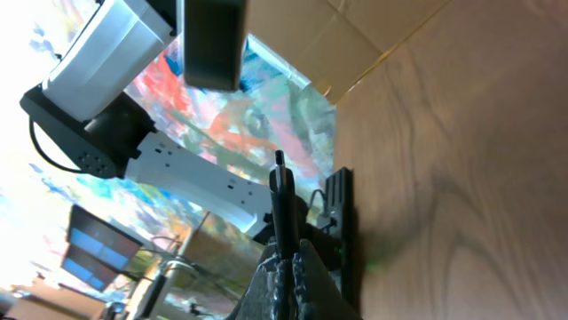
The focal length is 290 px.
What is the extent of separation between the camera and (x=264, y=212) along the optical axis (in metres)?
0.418

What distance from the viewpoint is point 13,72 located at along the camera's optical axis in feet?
3.546

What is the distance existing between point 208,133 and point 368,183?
2.514 feet

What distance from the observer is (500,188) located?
336 mm

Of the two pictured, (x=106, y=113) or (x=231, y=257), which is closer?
(x=106, y=113)

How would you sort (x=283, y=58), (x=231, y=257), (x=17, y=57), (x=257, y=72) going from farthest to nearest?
1. (x=231, y=257)
2. (x=17, y=57)
3. (x=257, y=72)
4. (x=283, y=58)

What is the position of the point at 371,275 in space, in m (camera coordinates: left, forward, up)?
(-0.132, 0.421, -0.171)

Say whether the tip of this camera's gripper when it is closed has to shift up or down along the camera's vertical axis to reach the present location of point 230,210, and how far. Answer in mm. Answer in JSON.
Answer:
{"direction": "down", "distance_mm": 36}

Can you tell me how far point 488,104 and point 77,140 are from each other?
1.771 ft

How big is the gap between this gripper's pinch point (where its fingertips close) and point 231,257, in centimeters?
156.8

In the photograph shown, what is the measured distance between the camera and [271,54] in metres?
0.869

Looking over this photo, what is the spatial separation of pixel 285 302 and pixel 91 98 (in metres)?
0.312

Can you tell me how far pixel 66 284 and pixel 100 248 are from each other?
1574 millimetres

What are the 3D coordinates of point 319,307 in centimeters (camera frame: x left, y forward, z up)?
(-0.8, 6.1, -3.2)

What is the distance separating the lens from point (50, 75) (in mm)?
286

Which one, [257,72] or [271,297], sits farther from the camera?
[257,72]

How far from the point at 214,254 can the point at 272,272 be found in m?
1.619

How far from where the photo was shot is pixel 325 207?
0.574 m

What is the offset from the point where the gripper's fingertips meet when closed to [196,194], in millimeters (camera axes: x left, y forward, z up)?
(113, 288, -12)

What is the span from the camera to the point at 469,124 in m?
0.426

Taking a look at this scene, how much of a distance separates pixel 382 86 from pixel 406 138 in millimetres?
245

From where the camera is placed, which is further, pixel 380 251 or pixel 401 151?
pixel 401 151

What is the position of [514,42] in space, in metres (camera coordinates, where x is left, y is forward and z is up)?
(-0.363, 0.444, 0.181)

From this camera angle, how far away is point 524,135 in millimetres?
347

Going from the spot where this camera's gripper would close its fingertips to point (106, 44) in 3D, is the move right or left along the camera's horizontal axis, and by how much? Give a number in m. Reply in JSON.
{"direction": "left", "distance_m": 0.150}

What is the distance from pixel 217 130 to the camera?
3.694 feet

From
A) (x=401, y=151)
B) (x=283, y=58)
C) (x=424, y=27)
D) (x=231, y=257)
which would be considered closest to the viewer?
(x=401, y=151)
